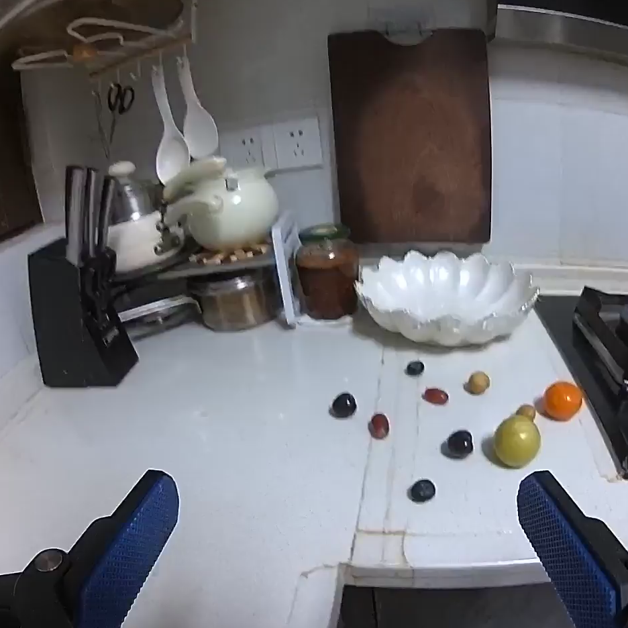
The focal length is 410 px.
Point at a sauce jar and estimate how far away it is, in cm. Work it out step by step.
Pixel: (327, 262)
Edge pixels: (297, 272), (358, 272)
Size in the image = 358 - 297 = 61 px
True size: about 9.7 cm
Distance = focal length * true size / size in the image = 410 * 9.7 / 61 = 65.2 cm
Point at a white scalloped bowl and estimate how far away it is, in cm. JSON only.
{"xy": [451, 301], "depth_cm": 68.8}
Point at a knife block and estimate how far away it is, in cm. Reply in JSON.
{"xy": [82, 340], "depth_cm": 51.3}
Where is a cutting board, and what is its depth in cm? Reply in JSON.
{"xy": [410, 107], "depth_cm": 58.8}
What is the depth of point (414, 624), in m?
0.382
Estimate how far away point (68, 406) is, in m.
0.523
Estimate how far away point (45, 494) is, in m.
0.365
